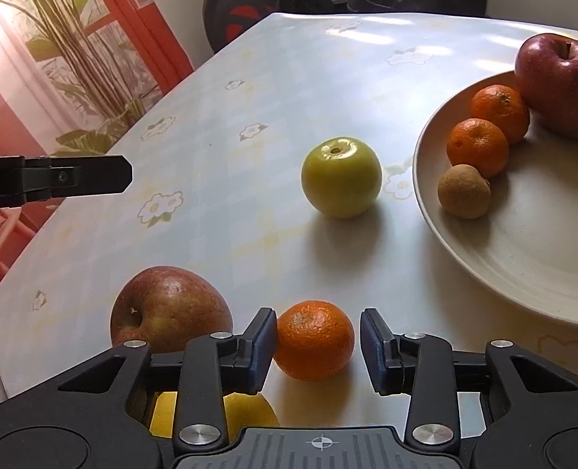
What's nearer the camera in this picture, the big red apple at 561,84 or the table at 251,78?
The big red apple is closer to the camera.

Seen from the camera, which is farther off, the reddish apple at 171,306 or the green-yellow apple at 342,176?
Looks like the green-yellow apple.

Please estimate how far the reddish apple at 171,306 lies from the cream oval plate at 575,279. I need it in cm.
Just about 19.1 centimeters.

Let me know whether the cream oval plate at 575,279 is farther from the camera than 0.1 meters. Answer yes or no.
yes

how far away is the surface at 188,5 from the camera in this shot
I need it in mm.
Depth: 1111 millimeters.

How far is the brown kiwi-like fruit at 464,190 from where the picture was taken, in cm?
Estimated at 18.7 centimeters.

